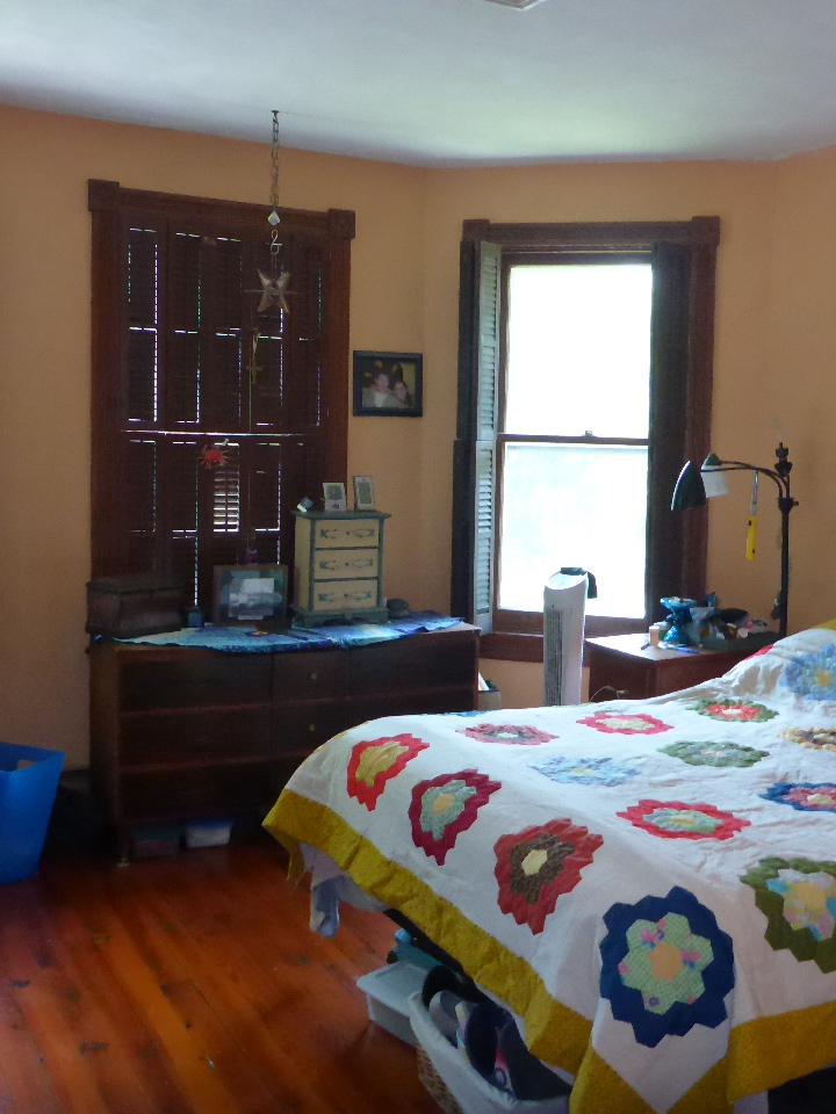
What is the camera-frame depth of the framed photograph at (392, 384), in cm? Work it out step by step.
Edge pixels: (352, 384), (423, 384)
Real span across the line of sight: about 31.2 cm
Span in the image = 423 - 352 = 71 px
Focal length: about 1200 px
Distance = focal length * real span / span in the image = 1200 * 31.2 / 71 = 527.3 cm
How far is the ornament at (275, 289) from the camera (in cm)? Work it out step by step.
Edge pixels: (260, 270), (260, 313)
Real span across the line of sight: about 16.3 cm
Span in the image = 313 - 270 = 43 px
Distance = focal length * real span / span in the image = 1200 * 16.3 / 43 = 454.9 cm
